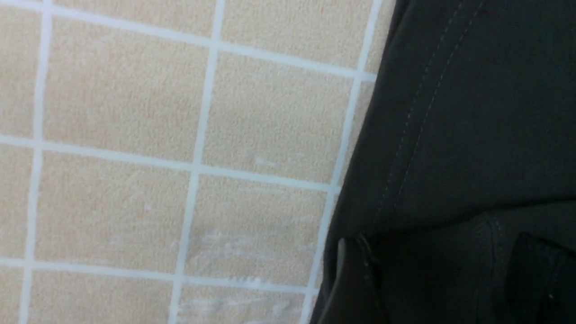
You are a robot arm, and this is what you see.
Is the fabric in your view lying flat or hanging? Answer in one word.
Flat
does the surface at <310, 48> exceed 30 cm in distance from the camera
No
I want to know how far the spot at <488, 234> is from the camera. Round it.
15 cm
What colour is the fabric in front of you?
Black or very dark grey
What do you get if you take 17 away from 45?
Taking 17 away from 45 leaves 28.
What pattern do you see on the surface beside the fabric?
It has a grid of pale lines forming squares on a beige background.
